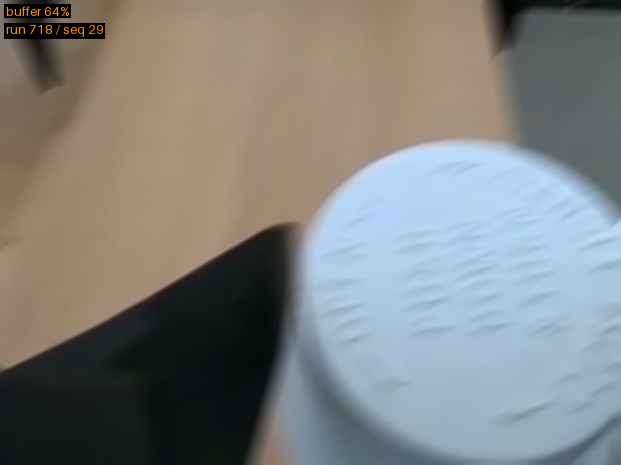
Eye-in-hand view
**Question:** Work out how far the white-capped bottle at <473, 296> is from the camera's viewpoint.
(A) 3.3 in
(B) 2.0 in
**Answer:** (A) 3.3 in

